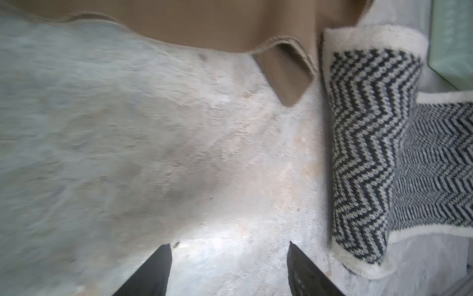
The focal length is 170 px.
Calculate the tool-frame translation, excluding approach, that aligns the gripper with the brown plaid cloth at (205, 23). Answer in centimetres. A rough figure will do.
2 cm left, 11 cm up.

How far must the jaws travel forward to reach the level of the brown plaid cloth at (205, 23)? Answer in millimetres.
84 mm.

